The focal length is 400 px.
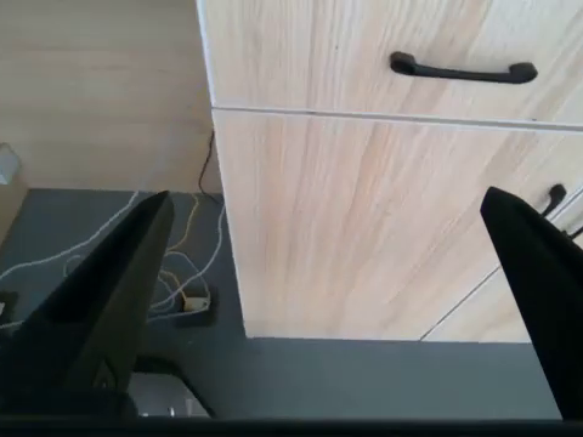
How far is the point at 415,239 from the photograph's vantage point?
653 millimetres

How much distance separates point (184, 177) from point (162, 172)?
7.5cm

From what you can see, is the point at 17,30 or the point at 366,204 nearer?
the point at 366,204

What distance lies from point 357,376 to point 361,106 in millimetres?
825

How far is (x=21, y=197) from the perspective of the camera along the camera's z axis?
4.255 ft

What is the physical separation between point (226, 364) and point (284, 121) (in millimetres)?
804

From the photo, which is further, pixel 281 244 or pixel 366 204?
pixel 281 244

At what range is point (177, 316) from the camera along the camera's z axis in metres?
1.095

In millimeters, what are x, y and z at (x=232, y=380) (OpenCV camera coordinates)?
(-148, 411, 1016)

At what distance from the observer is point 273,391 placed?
1003 millimetres

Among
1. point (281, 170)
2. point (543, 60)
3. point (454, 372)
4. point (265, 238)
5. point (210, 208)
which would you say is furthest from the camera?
point (210, 208)

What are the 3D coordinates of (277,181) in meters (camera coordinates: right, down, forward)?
(-0.017, -0.046, 0.501)

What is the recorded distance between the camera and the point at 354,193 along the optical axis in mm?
527

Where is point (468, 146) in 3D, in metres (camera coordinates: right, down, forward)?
(0.197, -0.080, 0.441)

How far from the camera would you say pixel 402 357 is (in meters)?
1.047

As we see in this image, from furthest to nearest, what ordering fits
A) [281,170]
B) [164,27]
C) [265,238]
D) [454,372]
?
[454,372]
[164,27]
[265,238]
[281,170]

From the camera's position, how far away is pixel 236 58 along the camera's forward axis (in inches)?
13.19

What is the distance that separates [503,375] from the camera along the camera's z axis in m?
1.031

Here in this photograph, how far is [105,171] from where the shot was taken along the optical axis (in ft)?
4.341

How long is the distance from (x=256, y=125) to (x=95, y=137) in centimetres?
94.9

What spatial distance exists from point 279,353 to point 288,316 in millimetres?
177

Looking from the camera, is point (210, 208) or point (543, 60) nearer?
point (543, 60)

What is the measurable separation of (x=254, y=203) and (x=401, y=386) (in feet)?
2.382
